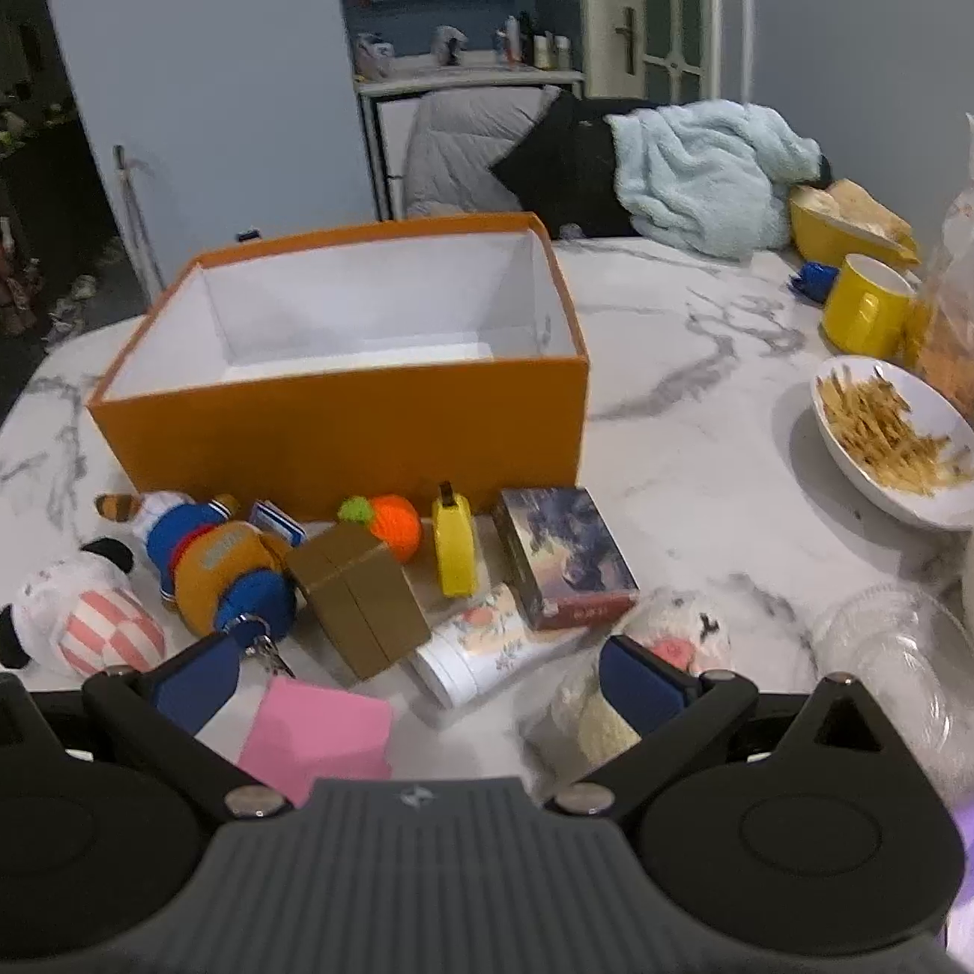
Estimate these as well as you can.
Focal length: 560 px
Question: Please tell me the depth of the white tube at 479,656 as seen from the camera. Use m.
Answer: 0.251

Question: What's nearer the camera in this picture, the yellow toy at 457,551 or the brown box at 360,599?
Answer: brown box

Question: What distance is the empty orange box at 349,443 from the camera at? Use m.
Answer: 0.288

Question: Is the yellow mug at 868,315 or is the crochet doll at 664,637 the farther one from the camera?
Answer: yellow mug

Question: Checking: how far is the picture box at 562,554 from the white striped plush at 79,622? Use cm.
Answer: 24.4

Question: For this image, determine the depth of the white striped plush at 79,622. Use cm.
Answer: 23.1

